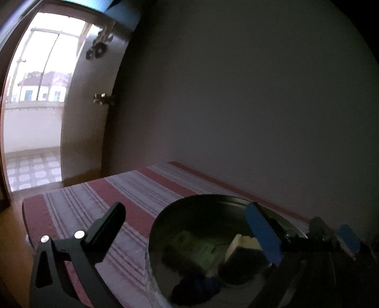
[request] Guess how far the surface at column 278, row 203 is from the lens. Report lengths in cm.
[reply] 51.5 centimeters
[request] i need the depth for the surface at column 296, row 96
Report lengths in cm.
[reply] 42.3 centimeters
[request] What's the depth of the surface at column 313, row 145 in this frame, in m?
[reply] 0.418 meters
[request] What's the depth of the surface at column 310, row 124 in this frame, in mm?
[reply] 413 millimeters
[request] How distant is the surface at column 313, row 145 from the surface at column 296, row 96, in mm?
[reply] 207 millimeters
